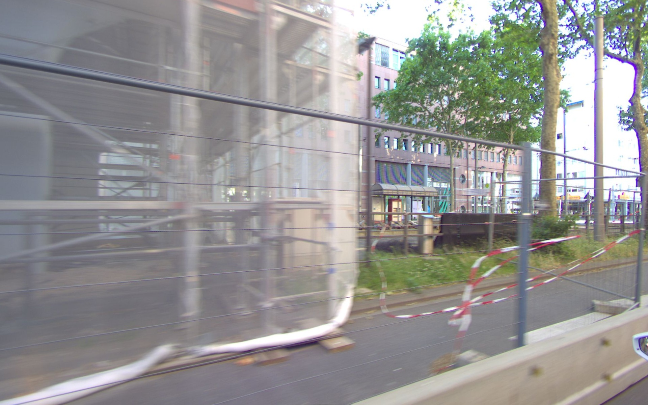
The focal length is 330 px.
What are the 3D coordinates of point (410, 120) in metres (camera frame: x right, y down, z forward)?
(0.52, -0.50, 2.06)

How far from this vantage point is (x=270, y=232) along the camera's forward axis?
11.0 feet

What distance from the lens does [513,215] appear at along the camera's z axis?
2.76 m

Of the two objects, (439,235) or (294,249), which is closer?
(294,249)

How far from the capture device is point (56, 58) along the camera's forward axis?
1222 mm

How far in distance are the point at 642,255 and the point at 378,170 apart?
92.8 feet

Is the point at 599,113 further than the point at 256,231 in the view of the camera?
Yes

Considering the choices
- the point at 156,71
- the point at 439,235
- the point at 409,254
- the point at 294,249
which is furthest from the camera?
the point at 439,235

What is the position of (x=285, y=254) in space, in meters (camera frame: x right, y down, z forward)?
(-0.73, 0.84, 5.91)

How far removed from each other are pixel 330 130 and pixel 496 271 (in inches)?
190

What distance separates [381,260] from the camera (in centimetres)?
629

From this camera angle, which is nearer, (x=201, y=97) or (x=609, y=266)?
(x=201, y=97)

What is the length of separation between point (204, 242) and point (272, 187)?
841 mm

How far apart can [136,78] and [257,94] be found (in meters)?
0.48

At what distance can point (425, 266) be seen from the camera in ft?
22.3

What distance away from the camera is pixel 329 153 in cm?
434

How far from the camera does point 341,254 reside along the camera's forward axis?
5012 millimetres

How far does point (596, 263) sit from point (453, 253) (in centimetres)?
425

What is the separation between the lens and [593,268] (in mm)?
7934

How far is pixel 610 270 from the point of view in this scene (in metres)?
7.84

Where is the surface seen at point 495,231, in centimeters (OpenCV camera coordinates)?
(426, 64, 840)

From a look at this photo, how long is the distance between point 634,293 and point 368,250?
461 cm

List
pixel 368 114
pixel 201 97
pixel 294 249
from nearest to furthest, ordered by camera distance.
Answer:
pixel 368 114
pixel 201 97
pixel 294 249
